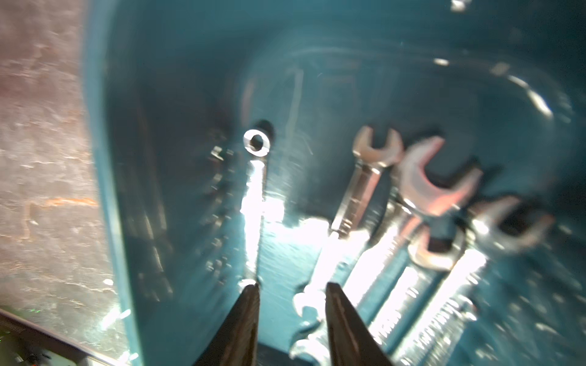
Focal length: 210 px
What is the distance between the camera and the spot at pixel (324, 121)? No need to be exact. Use a full sentence.
=> The picture puts the spot at pixel (324, 121) at a depth of 10 cm.
What is the Euclidean distance between the spot at pixel (307, 283) and the spot at pixel (86, 34)? No need to be exact. Use a full sentence.
=> The Euclidean distance from the spot at pixel (307, 283) to the spot at pixel (86, 34) measures 19 cm.
Could you work out the distance between the spot at pixel (245, 260) and the spot at pixel (411, 117)? No need to be exact. Use a full sentence.
=> The actual distance between the spot at pixel (245, 260) and the spot at pixel (411, 117) is close to 12 cm.
Say the depth of the spot at pixel (245, 260). No need to be exact. Use a full sentence.
=> Seen from the camera, the spot at pixel (245, 260) lies at a depth of 14 cm.
Along the viewing direction, how far away is the spot at pixel (307, 283)? No need to be exact. Use a full sentence.
=> The distance from the camera to the spot at pixel (307, 283) is 14 cm.
Which sits closer to the camera, the spot at pixel (308, 132) or the spot at pixel (361, 309), in this frame? Use a full sentence.
=> Checking the spot at pixel (308, 132) against the spot at pixel (361, 309), the one with less depth is the spot at pixel (308, 132).
Which has the larger distance to the camera, the spot at pixel (86, 34) or the spot at pixel (411, 117)? Use a full sentence.
=> Of the spot at pixel (86, 34) and the spot at pixel (411, 117), the camera is farther from the spot at pixel (86, 34).
